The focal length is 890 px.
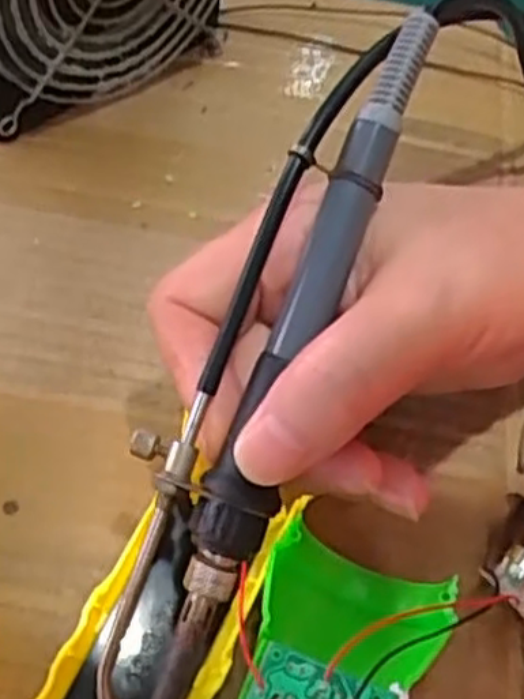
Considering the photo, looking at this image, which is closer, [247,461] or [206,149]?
[247,461]

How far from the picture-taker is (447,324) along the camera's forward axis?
0.728ft

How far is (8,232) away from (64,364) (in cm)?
6.4

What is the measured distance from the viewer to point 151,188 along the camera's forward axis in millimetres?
359

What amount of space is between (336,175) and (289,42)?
0.209 m

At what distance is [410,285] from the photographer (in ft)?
0.739

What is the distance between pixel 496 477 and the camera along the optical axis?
30.7 cm

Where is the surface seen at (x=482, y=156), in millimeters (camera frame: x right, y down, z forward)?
(93, -82, 393)

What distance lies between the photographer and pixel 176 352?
9.50 inches

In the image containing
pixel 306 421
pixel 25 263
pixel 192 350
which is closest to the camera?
pixel 306 421

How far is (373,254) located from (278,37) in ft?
0.710

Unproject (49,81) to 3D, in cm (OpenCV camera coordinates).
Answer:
(-8.4, -10.5, 35.1)

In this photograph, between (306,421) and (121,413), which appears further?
(121,413)

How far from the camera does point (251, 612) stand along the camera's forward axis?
9.77 inches

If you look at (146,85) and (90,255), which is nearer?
(90,255)

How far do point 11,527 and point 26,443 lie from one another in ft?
0.101

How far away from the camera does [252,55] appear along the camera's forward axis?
0.412m

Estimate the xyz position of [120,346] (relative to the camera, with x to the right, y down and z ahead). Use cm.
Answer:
(-5.1, -0.1, 31.3)

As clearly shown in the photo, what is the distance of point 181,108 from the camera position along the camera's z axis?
0.385m

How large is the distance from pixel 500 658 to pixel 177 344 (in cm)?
13.6

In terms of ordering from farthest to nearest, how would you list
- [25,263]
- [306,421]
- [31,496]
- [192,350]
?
[25,263], [31,496], [192,350], [306,421]

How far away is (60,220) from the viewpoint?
0.343 metres

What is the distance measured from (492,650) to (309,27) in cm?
29.0
